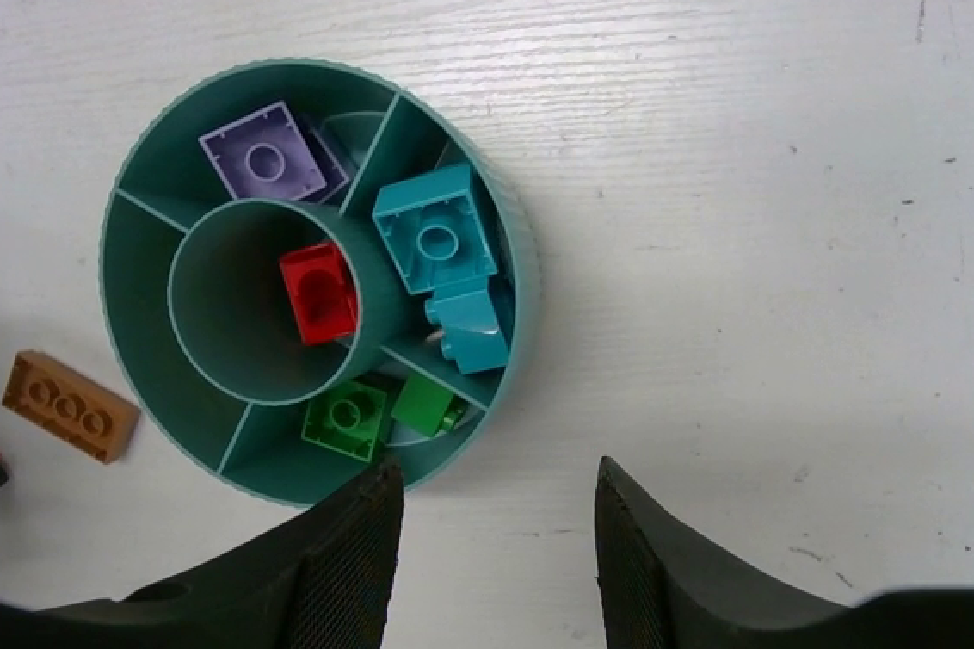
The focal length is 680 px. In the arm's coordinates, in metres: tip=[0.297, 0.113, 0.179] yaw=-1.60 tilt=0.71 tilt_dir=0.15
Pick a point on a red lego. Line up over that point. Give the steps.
Red lego: pixel (317, 291)
Where the gripper would land: (567, 365)
Gap right in the picture: about -0.076 m
Gap up in the picture: about 0.036 m
Picture right, in the arm's axes = (cos(yaw), sin(yaw)) = (cos(-1.60), sin(-1.60)) = (-0.029, -1.000)
Picture up, in the arm's axes = (-sin(yaw), cos(yaw)) = (1.000, -0.029)
Move = gap right * picture right + gap up * picture up = -0.076 * (-0.029, -1.000) + 0.036 * (1.000, -0.029) = (0.038, 0.075) m
New position = tip + move = (0.297, 0.113) + (0.038, 0.075) = (0.335, 0.188) m
Distance to move = sqrt(0.038^2 + 0.075^2) = 0.084 m
Lined up before the move (within 0.02 m)? 0.084 >= 0.02, so no
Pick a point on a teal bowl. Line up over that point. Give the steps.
Teal bowl: pixel (141, 181)
Where the gripper would land: (567, 365)
Gap right in the picture: about -0.140 m
Gap up in the picture: about 0.073 m
Picture right, in the arm's axes = (cos(yaw), sin(yaw)) = (cos(-1.60), sin(-1.60)) = (-0.029, -1.000)
Picture up, in the arm's axes = (-sin(yaw), cos(yaw)) = (1.000, -0.029)
Move = gap right * picture right + gap up * picture up = -0.140 * (-0.029, -1.000) + 0.073 * (1.000, -0.029) = (0.077, 0.138) m
New position = tip + move = (0.297, 0.113) + (0.077, 0.138) = (0.374, 0.251) m
Distance to move = sqrt(0.077^2 + 0.138^2) = 0.158 m
Lined up before the move (within 0.02 m)? 0.158 >= 0.02, so no
